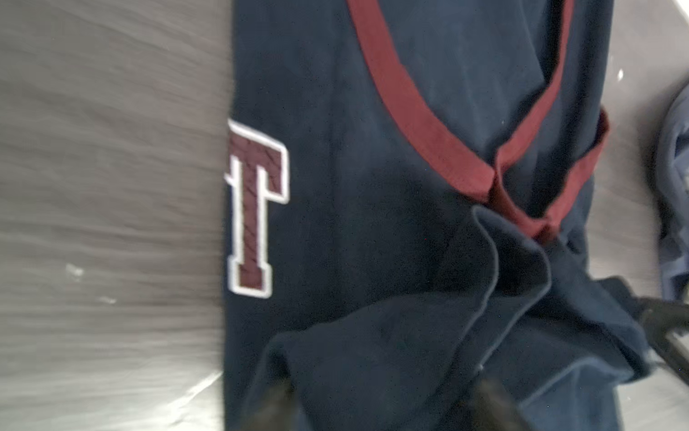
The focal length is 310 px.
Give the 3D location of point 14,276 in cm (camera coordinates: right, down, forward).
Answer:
(-9.7, 1.8, 10.2)

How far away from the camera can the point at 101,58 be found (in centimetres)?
10.8

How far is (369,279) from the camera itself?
5.69 inches

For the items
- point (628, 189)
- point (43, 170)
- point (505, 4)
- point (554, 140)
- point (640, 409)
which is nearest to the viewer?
point (43, 170)

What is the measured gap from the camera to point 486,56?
0.173 metres

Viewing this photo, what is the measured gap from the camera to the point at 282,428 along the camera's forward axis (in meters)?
0.080

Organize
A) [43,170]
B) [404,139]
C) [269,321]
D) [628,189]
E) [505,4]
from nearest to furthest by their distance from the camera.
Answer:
1. [43,170]
2. [269,321]
3. [404,139]
4. [505,4]
5. [628,189]

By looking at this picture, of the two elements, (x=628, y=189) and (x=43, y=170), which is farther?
(x=628, y=189)

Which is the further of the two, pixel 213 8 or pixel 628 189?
pixel 628 189

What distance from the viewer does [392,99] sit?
0.149m

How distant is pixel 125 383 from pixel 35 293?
0.126 feet

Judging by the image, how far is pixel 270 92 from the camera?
0.129 metres

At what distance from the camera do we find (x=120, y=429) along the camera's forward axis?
0.371ft

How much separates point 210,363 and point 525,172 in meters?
0.203

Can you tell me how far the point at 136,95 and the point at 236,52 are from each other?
0.121 ft

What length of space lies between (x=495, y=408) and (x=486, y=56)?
172 mm

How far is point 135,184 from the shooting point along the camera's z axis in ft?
0.369

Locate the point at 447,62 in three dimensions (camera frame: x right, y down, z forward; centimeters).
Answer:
(5.6, -7.6, 16.1)

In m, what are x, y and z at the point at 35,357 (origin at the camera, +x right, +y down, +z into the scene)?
(-0.095, 0.041, 0.104)

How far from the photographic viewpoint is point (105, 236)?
0.110m

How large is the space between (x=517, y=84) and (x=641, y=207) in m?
0.216

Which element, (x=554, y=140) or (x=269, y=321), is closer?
(x=269, y=321)

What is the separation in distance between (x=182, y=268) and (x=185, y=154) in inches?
1.53
